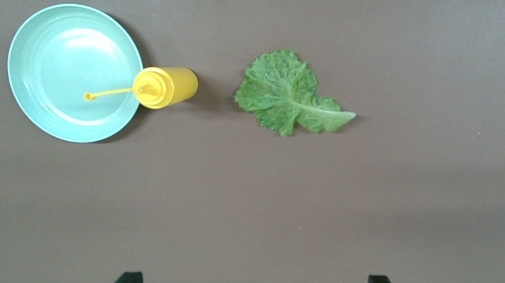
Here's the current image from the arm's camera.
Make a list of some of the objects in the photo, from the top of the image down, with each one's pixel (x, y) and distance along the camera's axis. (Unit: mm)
turquoise plate: [63, 52], 565 mm
yellow squeeze bottle: [155, 88], 429 mm
green lettuce leaf: [279, 89], 561 mm

